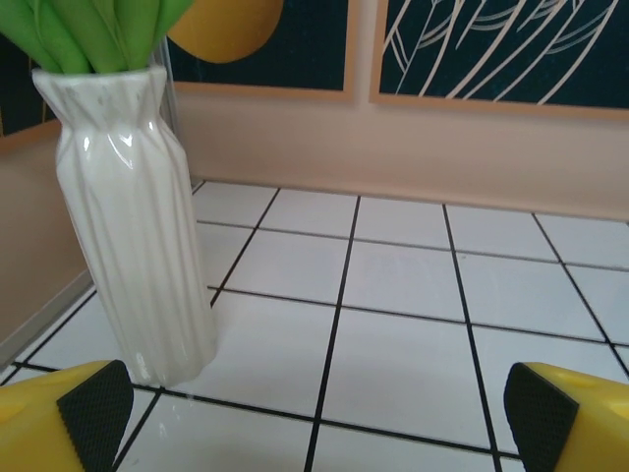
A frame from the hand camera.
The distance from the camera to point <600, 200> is 46 cm.
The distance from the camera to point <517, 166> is 46 cm.
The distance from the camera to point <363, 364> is 26 cm.
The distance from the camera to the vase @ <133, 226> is 18 cm.
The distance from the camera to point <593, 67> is 40 cm.
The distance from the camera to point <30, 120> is 33 cm.
